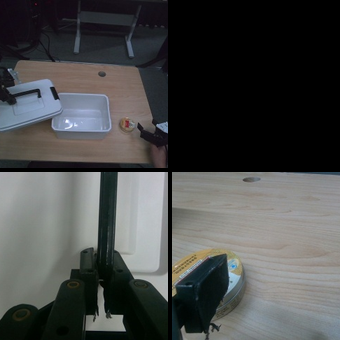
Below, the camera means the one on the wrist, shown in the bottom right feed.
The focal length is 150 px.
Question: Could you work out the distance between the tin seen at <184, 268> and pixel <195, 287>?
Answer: Around 9.2cm.

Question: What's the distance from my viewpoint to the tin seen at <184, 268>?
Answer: Around 14.7cm.

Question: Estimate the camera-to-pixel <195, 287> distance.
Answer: Around 6.5cm.

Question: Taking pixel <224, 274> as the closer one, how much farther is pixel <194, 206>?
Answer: Around 21.7cm.

